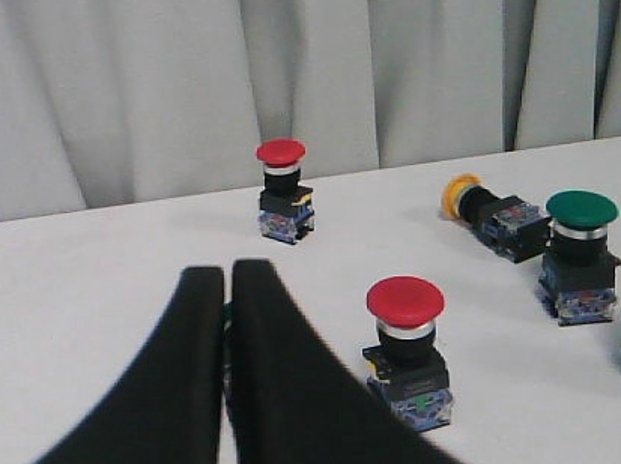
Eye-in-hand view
the red button at [406, 302] width across = 2.6 cm
the red button at [406, 302] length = 3.7 cm
the green button at [581, 210] depth (from camera) = 43.8 cm
